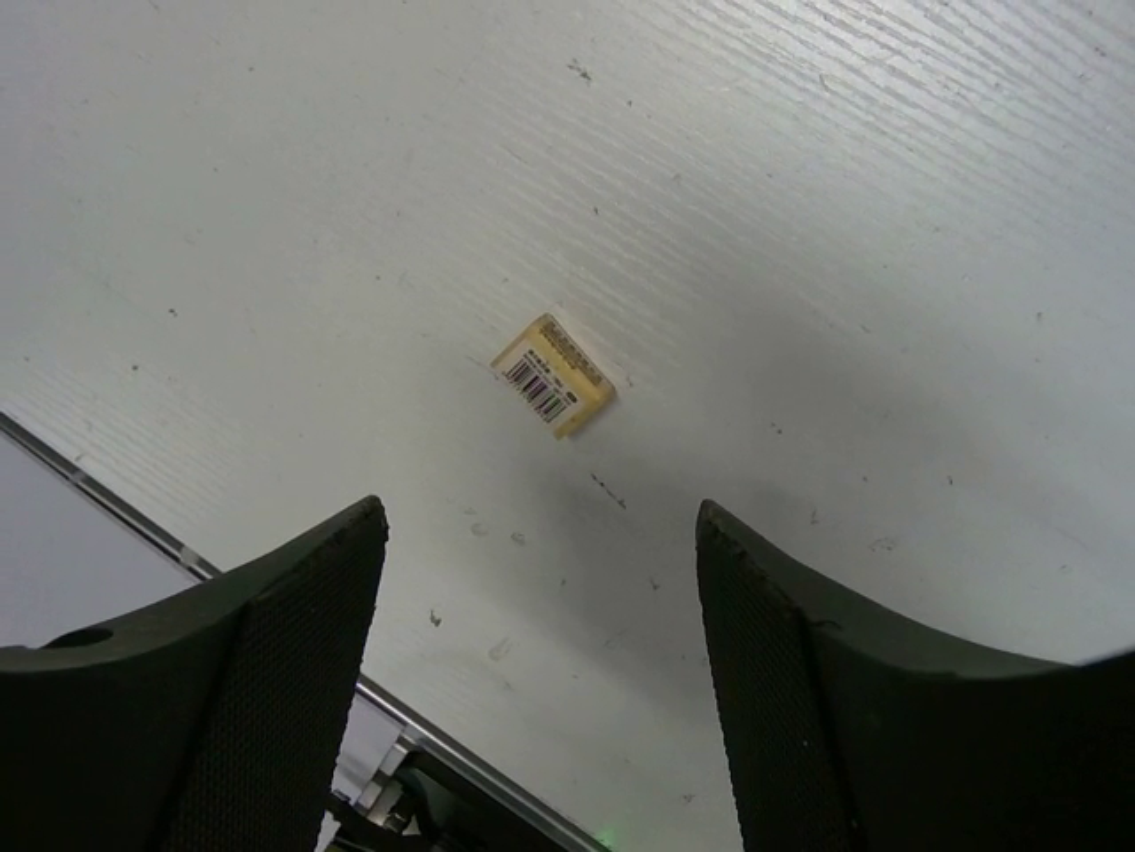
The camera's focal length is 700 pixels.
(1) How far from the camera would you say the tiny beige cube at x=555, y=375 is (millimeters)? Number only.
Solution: 209
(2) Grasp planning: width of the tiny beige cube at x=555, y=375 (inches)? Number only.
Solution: 0.9
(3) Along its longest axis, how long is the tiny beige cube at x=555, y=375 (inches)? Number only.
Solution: 1.3
